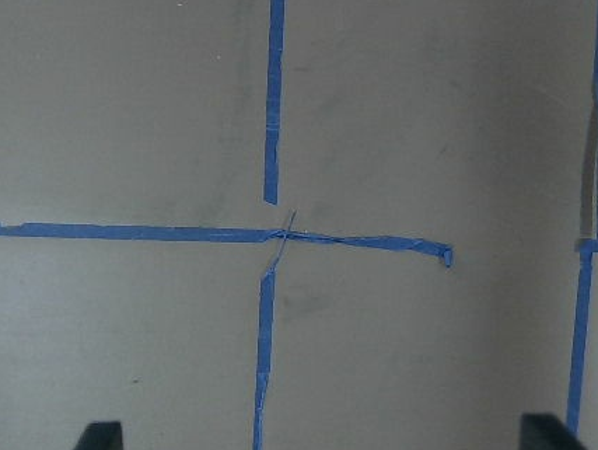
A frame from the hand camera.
What is the distance between the camera and pixel 184,339 (millimetres)? Answer: 481 mm
Checking: how far is pixel 336,13 from my camera right now (millimetres)? Answer: 459 mm
Depth of pixel 353,142 from the viewer (millimetres)? Answer: 473 mm
How long would a straight line from pixel 188,288 to pixel 595,201 be (millimetres)? Answer: 310 mm
Tell me the distance from the viewpoint to pixel 21,170. Use millimetres. Answer: 452 mm
how far between pixel 21,170 and pixel 336,13
Use millimetres. Answer: 250 mm
Tell me the distance from the viewpoint to pixel 595,201. Use millimetres. Answer: 497 mm
Please tell me the depth of pixel 188,288 as seen from the camera. Use millimetres. Answer: 476 mm
